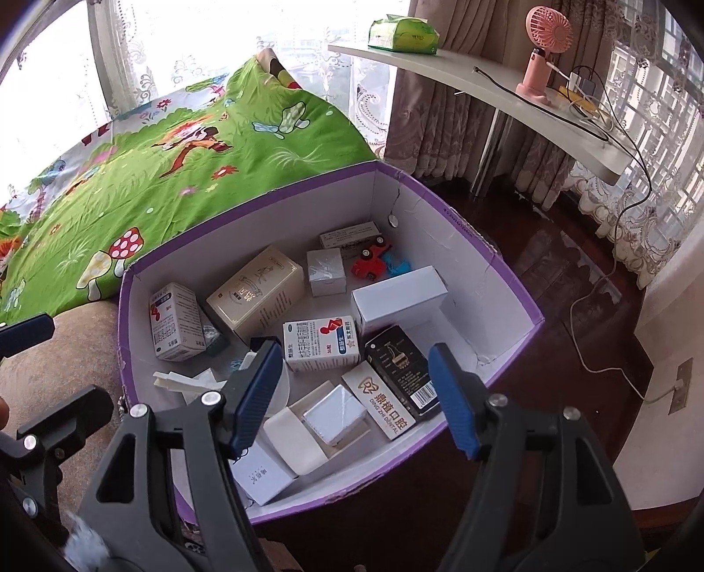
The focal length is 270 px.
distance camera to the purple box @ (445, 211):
248 mm
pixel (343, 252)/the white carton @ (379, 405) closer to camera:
the white carton @ (379, 405)
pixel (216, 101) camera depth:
473 mm
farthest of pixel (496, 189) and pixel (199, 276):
pixel (496, 189)
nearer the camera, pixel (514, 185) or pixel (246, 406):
pixel (246, 406)
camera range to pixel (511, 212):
1343 mm
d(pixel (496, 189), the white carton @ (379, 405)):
1557 mm
